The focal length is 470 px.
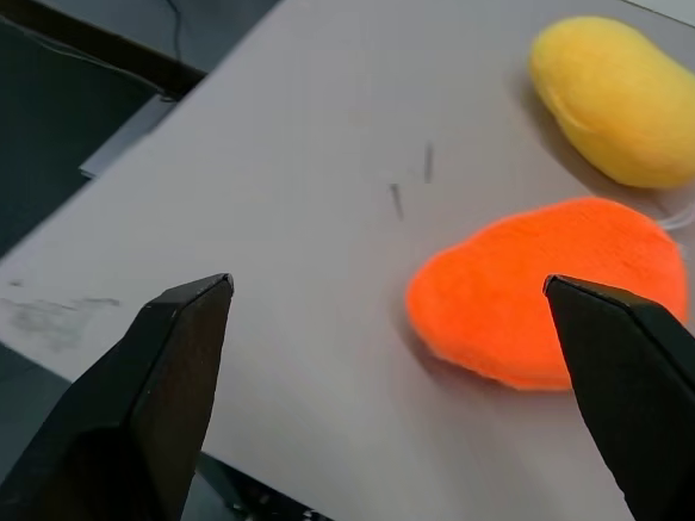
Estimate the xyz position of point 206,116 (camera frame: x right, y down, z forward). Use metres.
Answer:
(-0.069, -0.071, 0.230)

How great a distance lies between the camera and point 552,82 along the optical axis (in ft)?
0.758

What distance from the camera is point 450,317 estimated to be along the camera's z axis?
161 mm

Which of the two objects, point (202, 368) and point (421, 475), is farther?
point (421, 475)

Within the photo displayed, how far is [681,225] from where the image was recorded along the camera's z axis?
0.227 meters

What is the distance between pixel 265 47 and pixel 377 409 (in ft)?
0.676

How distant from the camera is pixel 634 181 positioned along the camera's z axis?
225 mm

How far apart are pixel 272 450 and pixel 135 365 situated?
104 mm

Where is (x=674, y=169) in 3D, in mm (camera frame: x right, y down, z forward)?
(151, -42, 215)

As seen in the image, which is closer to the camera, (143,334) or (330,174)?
(143,334)

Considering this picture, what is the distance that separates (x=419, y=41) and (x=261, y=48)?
9.5cm

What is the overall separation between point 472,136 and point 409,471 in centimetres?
16.8

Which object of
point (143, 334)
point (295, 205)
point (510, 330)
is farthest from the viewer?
point (295, 205)

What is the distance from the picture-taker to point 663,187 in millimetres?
224

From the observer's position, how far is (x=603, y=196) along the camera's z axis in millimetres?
234

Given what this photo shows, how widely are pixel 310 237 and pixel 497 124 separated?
12.7 cm

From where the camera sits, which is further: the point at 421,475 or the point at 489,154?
the point at 489,154

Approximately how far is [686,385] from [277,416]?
12.6 cm

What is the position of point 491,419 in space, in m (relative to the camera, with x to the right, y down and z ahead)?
(0.052, 0.057, 0.168)

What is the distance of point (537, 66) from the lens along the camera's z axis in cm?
23.9

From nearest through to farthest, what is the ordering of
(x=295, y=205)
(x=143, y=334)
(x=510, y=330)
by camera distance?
(x=143, y=334) < (x=510, y=330) < (x=295, y=205)

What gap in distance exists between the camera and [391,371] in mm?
173

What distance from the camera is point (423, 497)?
15.3 cm
